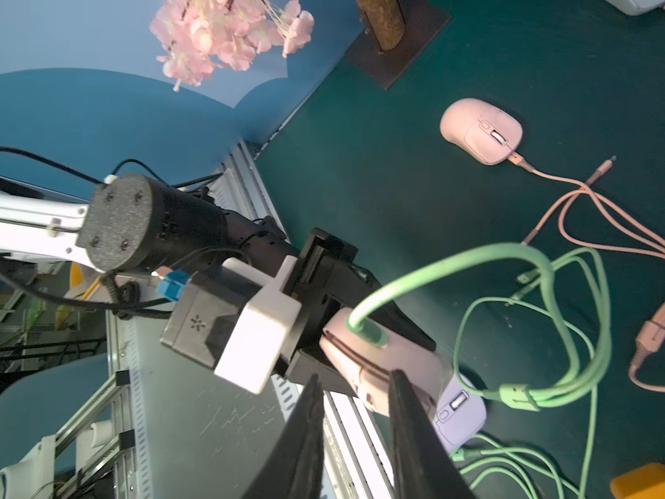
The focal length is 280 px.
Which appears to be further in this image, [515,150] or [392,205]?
[392,205]

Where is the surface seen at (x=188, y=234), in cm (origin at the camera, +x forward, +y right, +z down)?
(19.0, -9.4, -1.0)

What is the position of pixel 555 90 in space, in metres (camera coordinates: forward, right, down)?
(0.323, 0.280, -0.185)

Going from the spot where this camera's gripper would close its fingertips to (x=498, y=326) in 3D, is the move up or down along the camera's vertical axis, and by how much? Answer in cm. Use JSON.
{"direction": "down", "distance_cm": 3.6}

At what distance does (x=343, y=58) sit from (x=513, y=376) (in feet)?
1.86

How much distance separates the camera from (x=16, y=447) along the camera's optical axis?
3.589 ft

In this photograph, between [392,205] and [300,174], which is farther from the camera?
[300,174]

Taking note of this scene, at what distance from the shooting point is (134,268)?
7.06 inches

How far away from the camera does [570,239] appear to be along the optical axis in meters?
0.29

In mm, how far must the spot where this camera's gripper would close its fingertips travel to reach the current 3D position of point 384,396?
47

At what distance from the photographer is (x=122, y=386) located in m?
0.69

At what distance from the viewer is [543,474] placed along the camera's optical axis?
27.0 cm

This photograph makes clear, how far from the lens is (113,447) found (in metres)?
0.63

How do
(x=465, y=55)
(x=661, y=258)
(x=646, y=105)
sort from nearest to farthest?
(x=661, y=258), (x=646, y=105), (x=465, y=55)

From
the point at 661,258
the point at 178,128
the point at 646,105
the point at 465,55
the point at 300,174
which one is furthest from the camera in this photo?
the point at 178,128

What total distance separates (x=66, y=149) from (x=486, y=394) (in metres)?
0.76

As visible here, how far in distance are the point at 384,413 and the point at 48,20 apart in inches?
24.31

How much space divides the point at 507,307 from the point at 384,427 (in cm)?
20.6

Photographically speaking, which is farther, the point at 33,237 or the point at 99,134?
the point at 99,134

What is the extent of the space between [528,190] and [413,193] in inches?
5.59

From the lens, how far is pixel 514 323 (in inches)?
11.96

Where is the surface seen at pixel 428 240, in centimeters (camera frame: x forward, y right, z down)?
(37.5, 13.3, -1.2)

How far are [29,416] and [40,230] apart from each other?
1.38 meters

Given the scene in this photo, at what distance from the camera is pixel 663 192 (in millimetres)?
254

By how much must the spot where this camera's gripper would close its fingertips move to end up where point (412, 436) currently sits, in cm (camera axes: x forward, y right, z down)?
(-2.9, 1.2, -0.4)

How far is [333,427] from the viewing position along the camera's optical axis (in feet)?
1.30

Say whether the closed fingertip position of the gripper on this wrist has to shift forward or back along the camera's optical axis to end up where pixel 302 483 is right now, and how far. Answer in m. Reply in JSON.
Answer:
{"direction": "back", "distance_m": 0.036}
